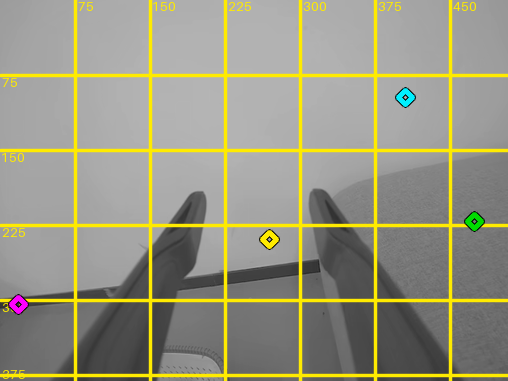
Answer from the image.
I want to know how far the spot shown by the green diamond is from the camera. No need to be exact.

About 295 millimetres.

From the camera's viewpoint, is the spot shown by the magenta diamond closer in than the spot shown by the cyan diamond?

No.

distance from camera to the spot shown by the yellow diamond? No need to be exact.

About 694 millimetres.

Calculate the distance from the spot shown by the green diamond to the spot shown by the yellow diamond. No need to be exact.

About 458 millimetres.

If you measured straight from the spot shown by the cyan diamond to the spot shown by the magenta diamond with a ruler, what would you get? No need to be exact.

About 1329 millimetres.

